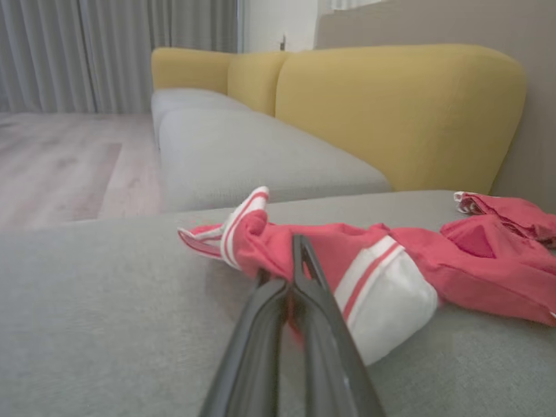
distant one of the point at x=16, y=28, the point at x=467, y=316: the point at x=16, y=28
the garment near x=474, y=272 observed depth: 22.9 centimetres
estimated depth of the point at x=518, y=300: 22.9 centimetres
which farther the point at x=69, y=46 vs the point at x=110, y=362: the point at x=69, y=46
